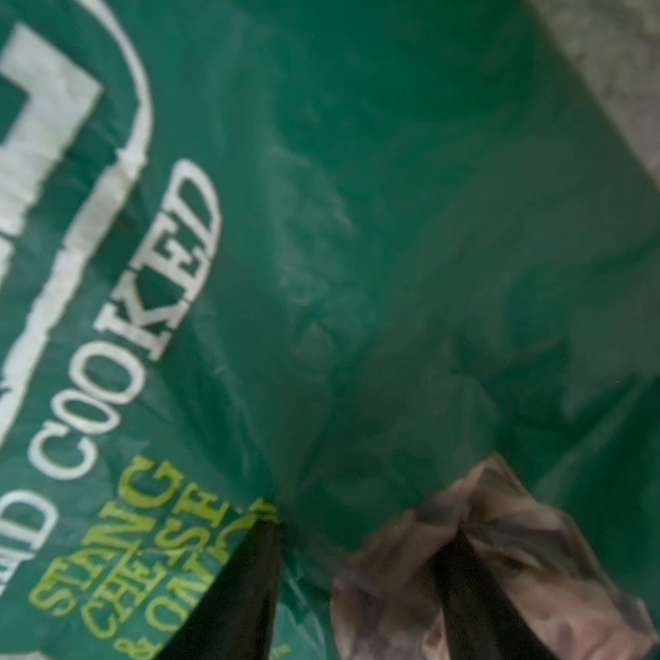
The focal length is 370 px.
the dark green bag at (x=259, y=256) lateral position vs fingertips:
left by 1.9 centimeters
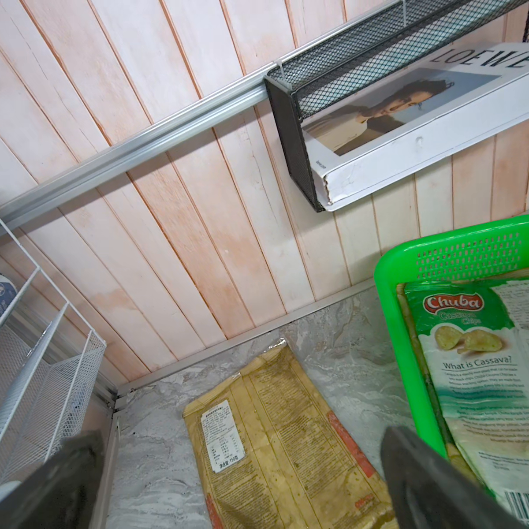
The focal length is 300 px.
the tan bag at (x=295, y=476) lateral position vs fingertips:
right by 6.6 centimeters
